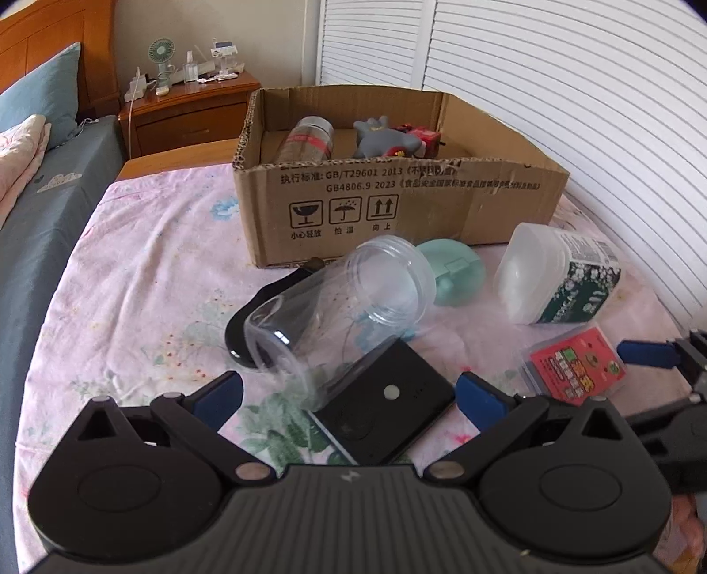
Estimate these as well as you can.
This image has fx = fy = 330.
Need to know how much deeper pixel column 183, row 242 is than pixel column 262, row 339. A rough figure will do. 11 cm
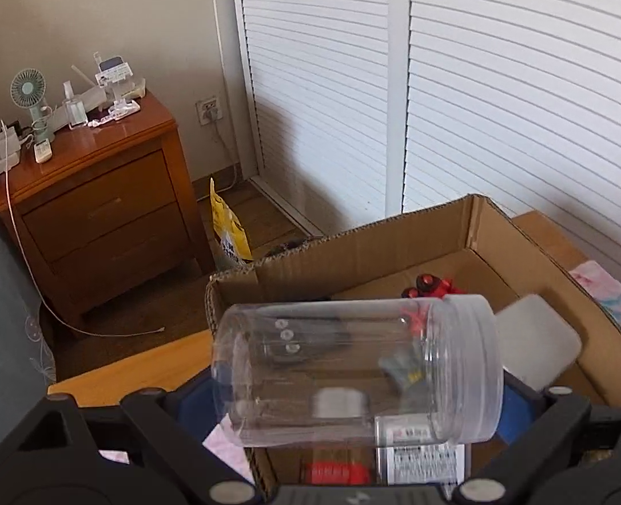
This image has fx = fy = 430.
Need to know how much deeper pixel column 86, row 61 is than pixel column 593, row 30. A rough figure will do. 69 cm
